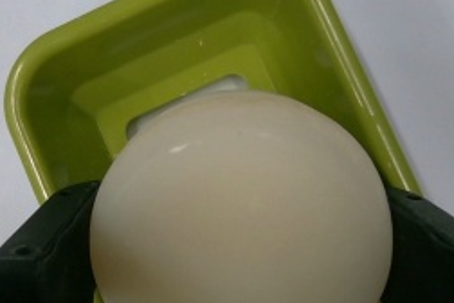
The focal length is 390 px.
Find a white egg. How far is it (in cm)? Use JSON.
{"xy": [240, 219], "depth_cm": 6.8}
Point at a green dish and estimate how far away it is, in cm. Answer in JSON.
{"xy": [229, 24], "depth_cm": 12.0}
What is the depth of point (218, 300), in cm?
7.0
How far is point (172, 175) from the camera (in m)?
0.069
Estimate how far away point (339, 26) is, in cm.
10.0
